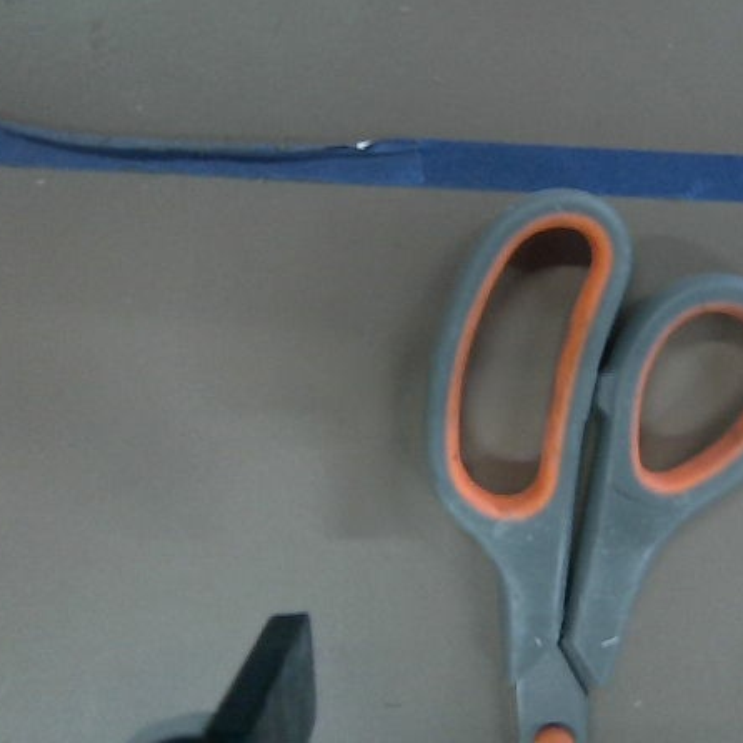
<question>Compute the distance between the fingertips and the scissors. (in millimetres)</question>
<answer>approximately 10 mm</answer>
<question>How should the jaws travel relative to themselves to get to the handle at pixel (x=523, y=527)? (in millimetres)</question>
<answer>left: 4 mm / up: 20 mm / forward: 3 mm</answer>
